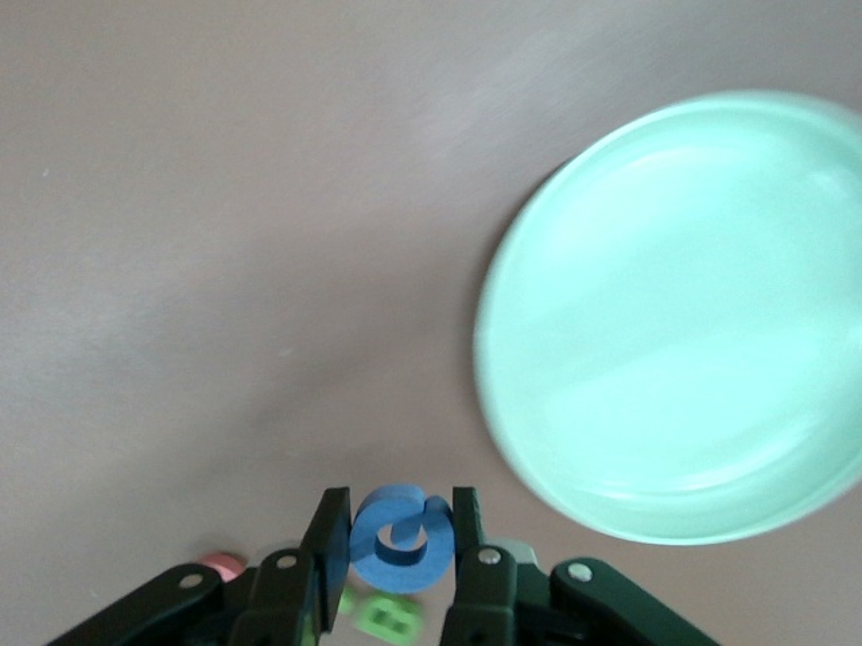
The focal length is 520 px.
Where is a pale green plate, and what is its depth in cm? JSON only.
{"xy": [672, 322], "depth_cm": 24.2}
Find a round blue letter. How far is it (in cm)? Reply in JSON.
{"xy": [400, 543], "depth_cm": 15.1}
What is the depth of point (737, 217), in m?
0.23
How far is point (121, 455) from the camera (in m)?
0.26
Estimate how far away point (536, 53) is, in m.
0.22
